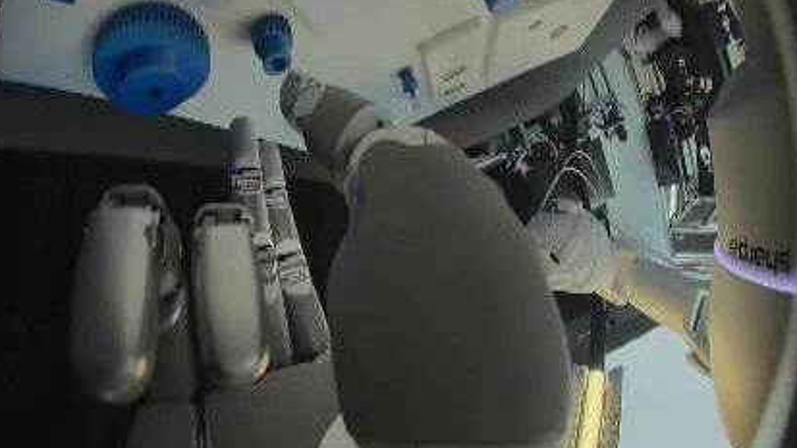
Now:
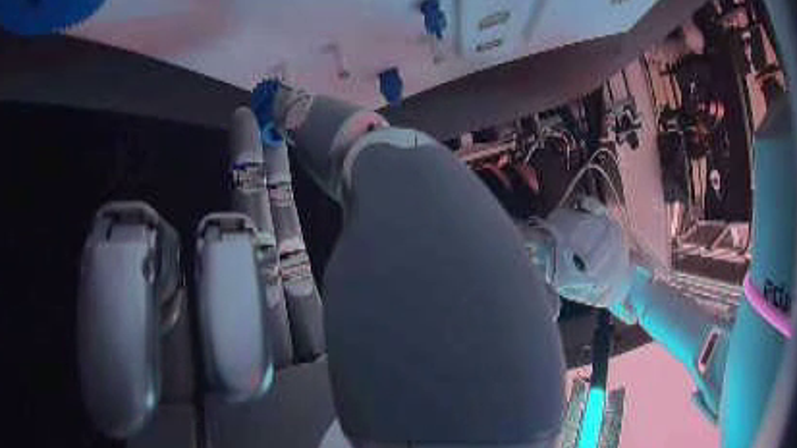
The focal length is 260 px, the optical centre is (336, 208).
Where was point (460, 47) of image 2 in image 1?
[431, 95]
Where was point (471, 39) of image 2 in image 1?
[439, 89]
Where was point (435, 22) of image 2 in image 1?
[409, 84]
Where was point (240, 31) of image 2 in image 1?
[273, 104]
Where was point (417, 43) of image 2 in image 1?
[399, 97]
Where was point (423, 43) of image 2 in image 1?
[403, 97]
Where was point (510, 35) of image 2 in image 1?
[470, 79]
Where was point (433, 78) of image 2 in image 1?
[414, 117]
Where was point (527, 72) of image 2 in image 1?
[495, 98]
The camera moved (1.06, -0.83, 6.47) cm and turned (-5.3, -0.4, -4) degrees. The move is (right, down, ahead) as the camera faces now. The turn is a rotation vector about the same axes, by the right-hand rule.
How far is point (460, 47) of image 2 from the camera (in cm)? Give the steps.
Same point in image 1: (431, 95)
Lens distortion: too large to triangulate
Estimated depth ≈ 18.8 cm
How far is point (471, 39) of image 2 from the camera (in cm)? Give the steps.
Same point in image 1: (439, 89)
Lens distortion: too large to triangulate
Estimated depth ≈ 17.2 cm
